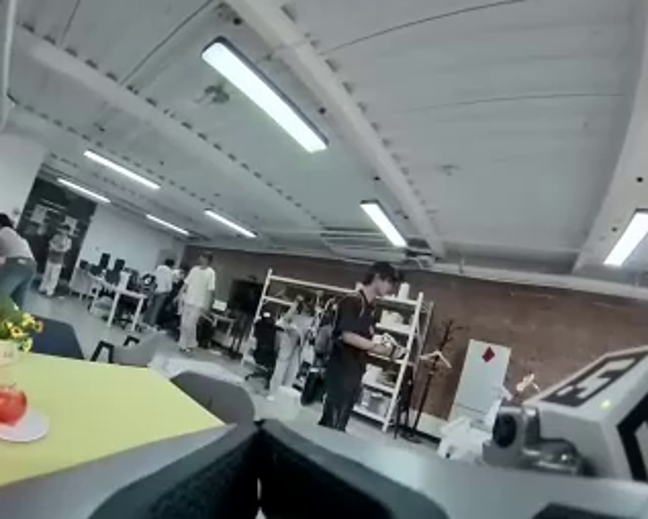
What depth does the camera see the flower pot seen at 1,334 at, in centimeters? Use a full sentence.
Relative to the camera, the flower pot seen at 1,334 sits at a depth of 53 centimeters.
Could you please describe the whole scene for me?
This is an open indoor workspace with a white ceiling, long bright lights and a brown brick wall. Several people are standing around the room, including one in dark clothes near a white shelving unit. In the foreground there is a yellow-green tabletop with a plate and some yellow flowers, along with dark gripper parts at the bottom edge.
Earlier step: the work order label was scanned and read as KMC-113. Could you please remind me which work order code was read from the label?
The work order code was KMC-113.
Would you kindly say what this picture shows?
The picture shows a tilted view of a large indoor workspace with several people, a table in the foreground and shelving toward the back.
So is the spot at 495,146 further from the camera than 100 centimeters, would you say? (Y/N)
Y
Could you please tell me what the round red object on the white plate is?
It looks like a red apple.
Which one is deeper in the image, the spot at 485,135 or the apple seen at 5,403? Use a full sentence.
Of the apple seen at 5,403 and the spot at 485,135, the one sitting further away is the spot at 485,135.
